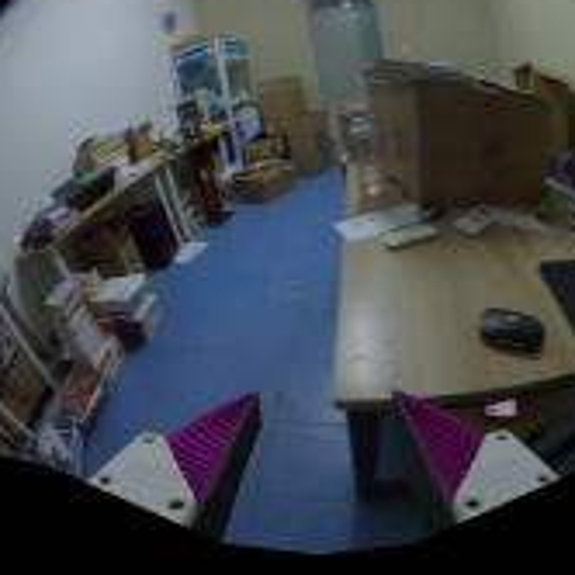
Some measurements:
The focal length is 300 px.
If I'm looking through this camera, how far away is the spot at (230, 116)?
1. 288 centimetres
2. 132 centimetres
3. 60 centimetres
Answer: 1.
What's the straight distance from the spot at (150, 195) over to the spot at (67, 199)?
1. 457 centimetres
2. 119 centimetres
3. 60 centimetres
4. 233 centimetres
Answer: 2.
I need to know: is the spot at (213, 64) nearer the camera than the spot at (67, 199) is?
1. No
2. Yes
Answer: 1.
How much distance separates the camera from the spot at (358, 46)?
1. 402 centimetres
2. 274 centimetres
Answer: 2.
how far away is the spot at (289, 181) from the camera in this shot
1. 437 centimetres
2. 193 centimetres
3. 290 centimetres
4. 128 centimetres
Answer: 3.
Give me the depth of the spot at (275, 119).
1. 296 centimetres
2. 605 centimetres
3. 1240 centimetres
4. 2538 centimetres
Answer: 1.
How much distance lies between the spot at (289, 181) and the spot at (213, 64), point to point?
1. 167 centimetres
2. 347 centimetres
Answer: 1.
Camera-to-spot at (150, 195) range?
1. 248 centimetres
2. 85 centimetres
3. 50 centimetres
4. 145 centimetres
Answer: 1.
